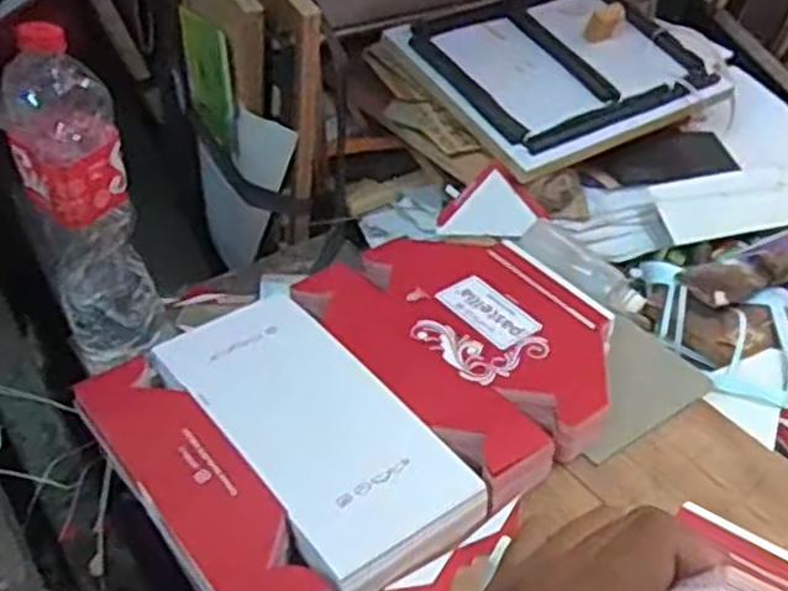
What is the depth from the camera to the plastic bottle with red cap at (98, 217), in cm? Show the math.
Opposite edges: (29, 22), (122, 364)
Physical size parallel to the image plane ~ 30.1 cm
Apparent size = sqrt((122 - 29)**2 + (364 - 22)**2) = 354 px
Focal length ~ 840 px
Distance = focal length * physical size / apparent size = 840 * 30.1 / 354 = 71.4 cm
